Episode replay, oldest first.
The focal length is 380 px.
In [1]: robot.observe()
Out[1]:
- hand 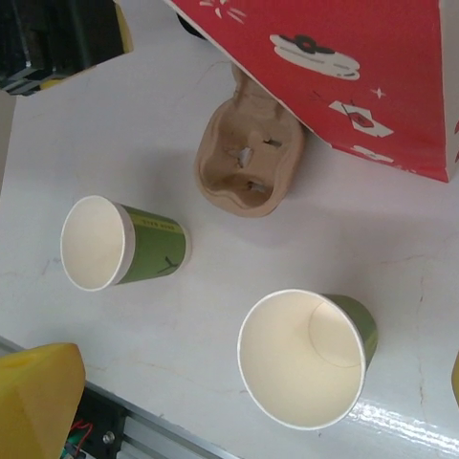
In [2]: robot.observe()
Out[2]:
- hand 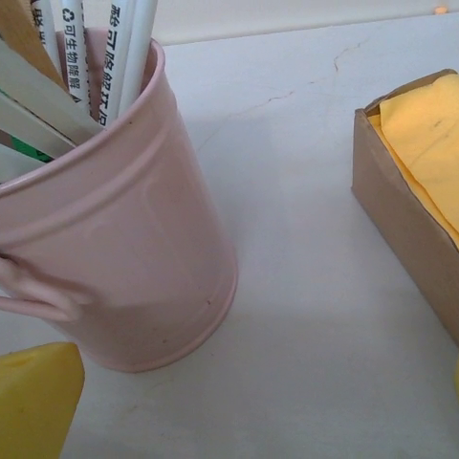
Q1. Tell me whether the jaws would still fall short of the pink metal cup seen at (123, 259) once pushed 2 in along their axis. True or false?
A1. False.

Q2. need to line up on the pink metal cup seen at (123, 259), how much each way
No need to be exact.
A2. 2 in left / 0 in up.

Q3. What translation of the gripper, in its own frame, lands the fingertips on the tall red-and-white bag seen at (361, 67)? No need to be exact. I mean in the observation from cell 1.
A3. 1 in right / 2 in up / 4 in forward.

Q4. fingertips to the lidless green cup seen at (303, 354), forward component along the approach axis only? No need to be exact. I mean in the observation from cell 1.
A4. 7 in.

